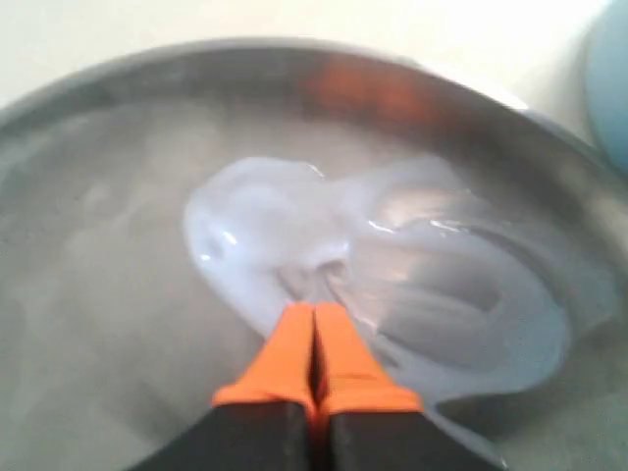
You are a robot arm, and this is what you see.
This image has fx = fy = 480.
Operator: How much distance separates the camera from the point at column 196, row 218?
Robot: 13.6 cm
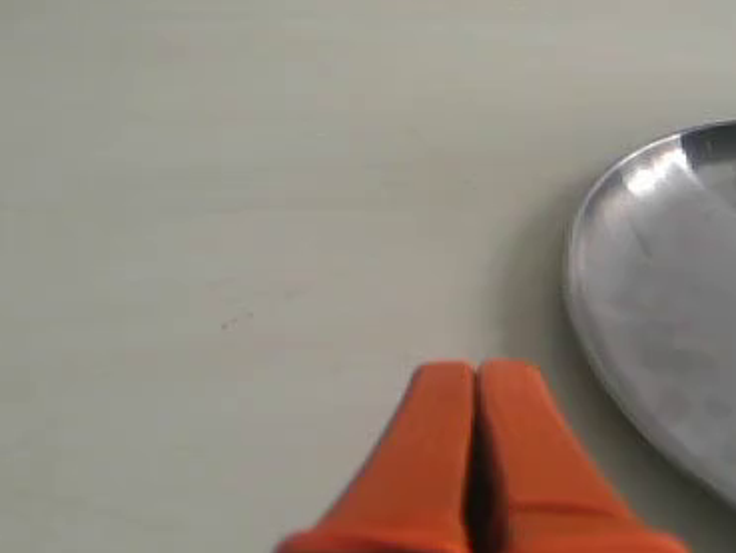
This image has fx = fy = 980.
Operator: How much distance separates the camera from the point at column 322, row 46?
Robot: 52.4 cm
